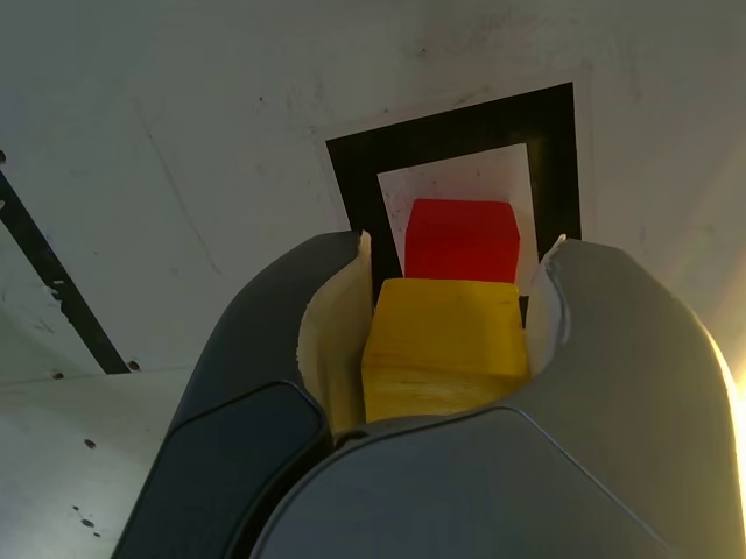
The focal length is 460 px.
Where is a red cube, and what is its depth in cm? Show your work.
Position in the image: (461, 239)
Edges: (405, 236), (519, 243)
Apparent size = √((519 - 405)² + (243 - 236)²) = 114 px
Real size ≈ 4.0 cm
Distance = focal length · real size / apparent size = 460 · 4.0 / 114 = 16.1 cm
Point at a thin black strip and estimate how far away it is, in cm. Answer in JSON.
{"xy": [53, 278], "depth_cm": 26.1}
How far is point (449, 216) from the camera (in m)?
0.179
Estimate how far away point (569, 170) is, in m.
0.180
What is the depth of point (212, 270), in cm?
23.7
